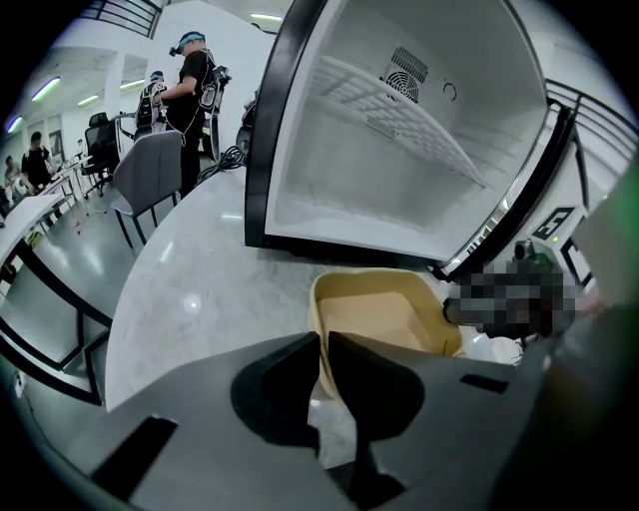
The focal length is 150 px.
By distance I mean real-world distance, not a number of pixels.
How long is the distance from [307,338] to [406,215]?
390 mm

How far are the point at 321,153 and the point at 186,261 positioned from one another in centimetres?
30.4

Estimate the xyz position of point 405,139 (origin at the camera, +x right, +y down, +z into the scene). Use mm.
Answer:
(192, -270, 266)

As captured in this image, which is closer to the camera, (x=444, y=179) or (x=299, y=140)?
(x=299, y=140)

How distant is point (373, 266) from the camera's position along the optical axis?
245 millimetres

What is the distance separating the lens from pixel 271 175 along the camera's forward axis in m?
0.11

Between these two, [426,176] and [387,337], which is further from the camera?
[426,176]

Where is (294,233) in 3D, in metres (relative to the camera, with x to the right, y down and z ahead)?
(-0.030, -0.027, 0.164)

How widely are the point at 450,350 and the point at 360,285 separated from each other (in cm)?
14.1

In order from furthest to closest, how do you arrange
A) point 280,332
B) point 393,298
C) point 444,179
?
point 444,179 > point 393,298 > point 280,332

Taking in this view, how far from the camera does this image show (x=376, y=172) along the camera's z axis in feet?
1.05

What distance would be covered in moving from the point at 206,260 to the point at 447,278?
456 mm

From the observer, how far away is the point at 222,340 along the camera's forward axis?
11.4cm

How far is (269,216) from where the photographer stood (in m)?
0.14

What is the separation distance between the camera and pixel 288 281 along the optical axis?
181mm

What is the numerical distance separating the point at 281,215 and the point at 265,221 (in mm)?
29

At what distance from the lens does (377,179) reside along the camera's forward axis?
0.33m

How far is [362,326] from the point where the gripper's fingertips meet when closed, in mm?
56

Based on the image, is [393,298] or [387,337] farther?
[393,298]

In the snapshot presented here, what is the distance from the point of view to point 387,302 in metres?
0.17

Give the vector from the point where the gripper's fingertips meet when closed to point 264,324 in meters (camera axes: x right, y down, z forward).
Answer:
(-0.065, 0.015, 0.028)

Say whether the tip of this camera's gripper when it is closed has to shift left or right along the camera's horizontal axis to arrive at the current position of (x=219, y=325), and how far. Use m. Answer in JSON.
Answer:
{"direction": "left", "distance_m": 0.106}

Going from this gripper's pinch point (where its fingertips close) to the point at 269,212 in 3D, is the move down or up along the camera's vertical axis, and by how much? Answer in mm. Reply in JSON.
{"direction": "up", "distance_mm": 97}

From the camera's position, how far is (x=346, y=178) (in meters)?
0.32

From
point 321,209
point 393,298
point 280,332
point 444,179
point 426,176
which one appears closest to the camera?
point 280,332

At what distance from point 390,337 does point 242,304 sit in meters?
0.17

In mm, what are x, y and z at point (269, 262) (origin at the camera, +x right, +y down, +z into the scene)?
(-69, 8, 191)
